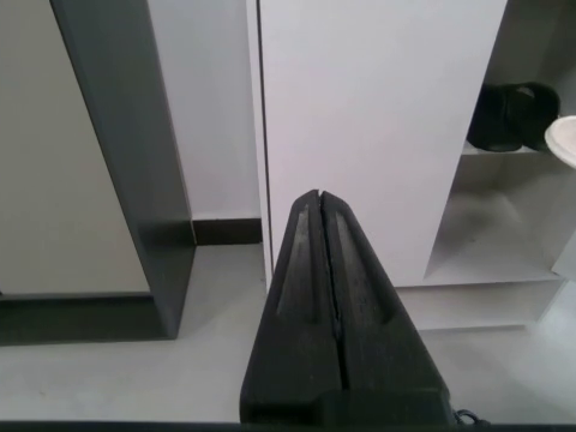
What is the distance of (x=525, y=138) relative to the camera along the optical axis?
0.566 meters

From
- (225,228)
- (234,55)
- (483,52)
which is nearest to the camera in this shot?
(483,52)

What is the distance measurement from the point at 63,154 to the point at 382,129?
37.0 cm

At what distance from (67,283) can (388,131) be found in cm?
51.8

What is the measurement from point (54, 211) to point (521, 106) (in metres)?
0.680

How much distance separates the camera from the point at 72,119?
441 mm

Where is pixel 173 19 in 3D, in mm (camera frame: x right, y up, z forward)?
(-178, 303, 627)

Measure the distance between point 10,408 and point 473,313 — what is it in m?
0.799

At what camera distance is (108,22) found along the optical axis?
467 mm

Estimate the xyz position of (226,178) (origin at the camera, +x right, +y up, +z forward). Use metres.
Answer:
(-0.126, 0.077, 0.818)

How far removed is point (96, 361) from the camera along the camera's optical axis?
70.6 centimetres

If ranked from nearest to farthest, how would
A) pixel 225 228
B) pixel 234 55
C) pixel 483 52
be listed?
pixel 483 52 < pixel 234 55 < pixel 225 228

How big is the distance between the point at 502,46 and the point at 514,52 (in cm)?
2.4

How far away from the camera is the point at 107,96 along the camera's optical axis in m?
0.461

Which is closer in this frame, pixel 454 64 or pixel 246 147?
pixel 454 64

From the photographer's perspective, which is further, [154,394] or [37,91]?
[154,394]

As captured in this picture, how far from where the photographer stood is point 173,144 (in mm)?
745

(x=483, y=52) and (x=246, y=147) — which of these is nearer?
(x=483, y=52)

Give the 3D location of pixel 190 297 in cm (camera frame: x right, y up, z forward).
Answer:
(-19.8, -16.3, 81.0)

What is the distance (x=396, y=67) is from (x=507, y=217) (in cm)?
47.0

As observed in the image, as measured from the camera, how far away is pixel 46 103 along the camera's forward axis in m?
0.429

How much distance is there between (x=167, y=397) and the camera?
2.170ft

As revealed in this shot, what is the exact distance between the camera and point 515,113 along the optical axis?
599mm
